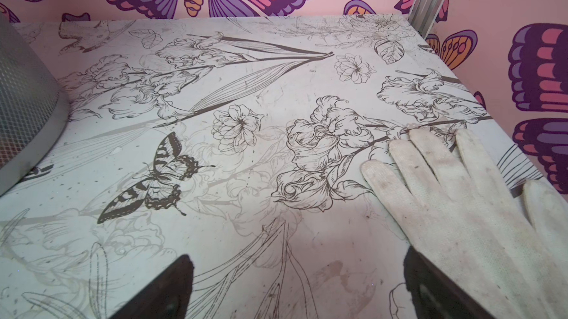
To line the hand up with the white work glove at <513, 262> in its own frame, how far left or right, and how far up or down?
It's 15.6 cm right and 5.5 cm down in the gripper's frame.
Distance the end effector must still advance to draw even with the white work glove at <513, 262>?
4.4 cm forward.
